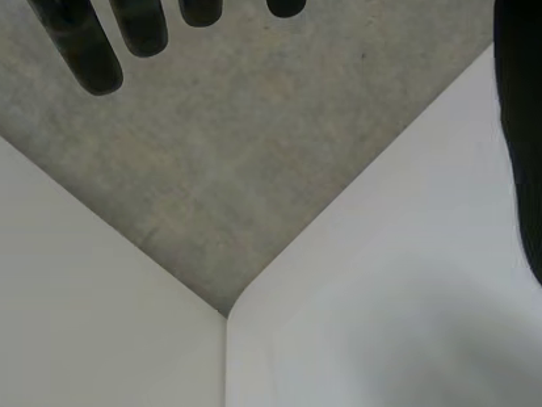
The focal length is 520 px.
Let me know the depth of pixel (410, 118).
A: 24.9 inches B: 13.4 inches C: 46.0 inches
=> A
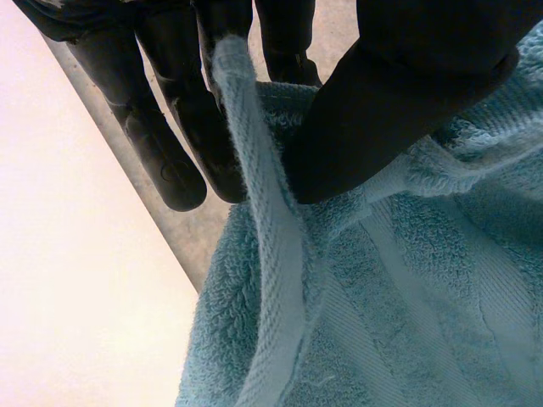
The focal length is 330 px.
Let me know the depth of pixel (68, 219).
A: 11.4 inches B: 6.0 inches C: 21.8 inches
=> C
